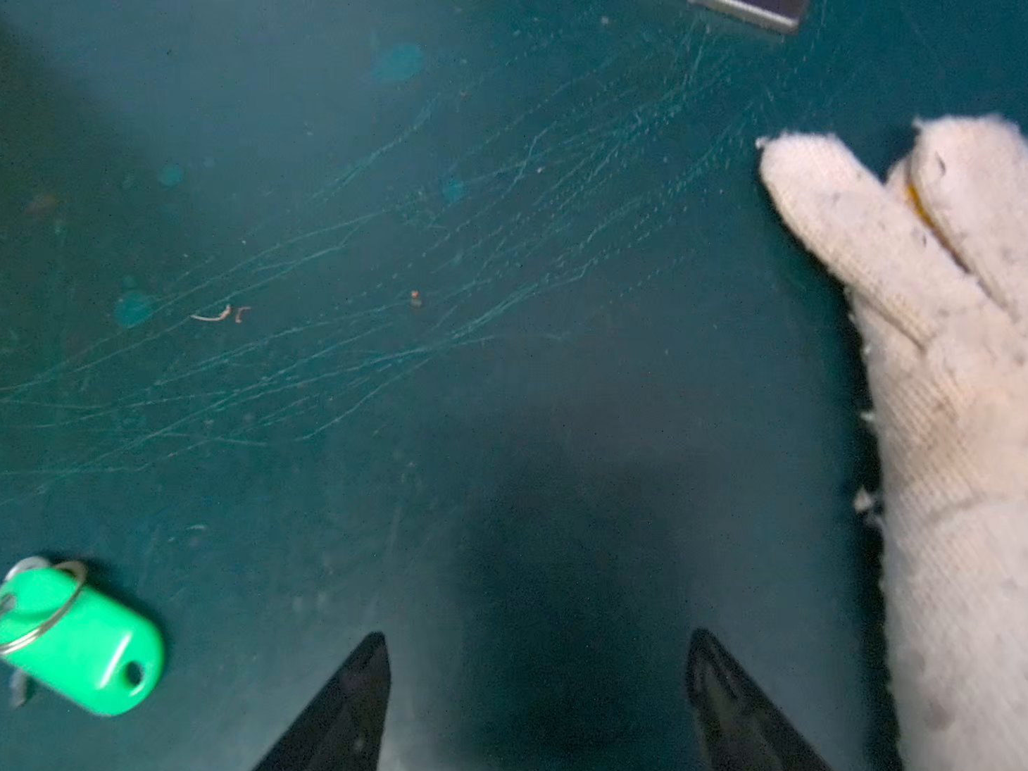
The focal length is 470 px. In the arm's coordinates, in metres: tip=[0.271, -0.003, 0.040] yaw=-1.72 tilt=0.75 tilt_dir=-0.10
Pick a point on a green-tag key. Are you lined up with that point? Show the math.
Green-tag key: at (74, 643)
Spot straight below the gripper: (533, 650)
Offset right in the image ≈ -0.121 m
Offset up in the image ≈ 0.000 m
Image right, in the arm's axes = (cos(yaw), sin(yaw)) = (cos(-1.72), sin(-1.72)) = (-0.149, -0.989)
Image up, in the arm's axes = (-sin(yaw), cos(yaw)) = (0.989, -0.149)
Move = offset right × image right + offset up × image up = -0.121 × (-0.149, -0.989) + 0.000 × (0.989, -0.149) = (0.018, 0.120) m
Target = tip + move = (0.271, -0.003) + (0.018, 0.120) = (0.289, 0.117) m
Length of the move = √(0.018² + 0.120²) = 0.121 m
Lined up (within 0.02 m)? 0.121 ≥ 0.02, so no
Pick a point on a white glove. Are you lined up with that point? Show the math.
White glove: at (1023, 439)
Spot straight below the gripper: (533, 650)
Offset right in the image ≈ 0.121 m
Offset up in the image ≈ 0.050 m
Image right, in the arm's axes = (cos(yaw), sin(yaw)) = (cos(-1.72), sin(-1.72)) = (-0.149, -0.989)
Image up, in the arm's axes = (-sin(yaw), cos(yaw)) = (0.989, -0.149)
Move = offset right × image right + offset up × image up = 0.121 × (-0.149, -0.989) + 0.050 × (0.989, -0.149) = (0.031, -0.127) m
Target = tip + move = (0.271, -0.003) + (0.031, -0.127) = (0.302, -0.130) m
Length of the move = √(0.031² + (-0.127)²) = 0.131 m
Lined up (within 0.02 m)? 0.131 ≥ 0.02, so no
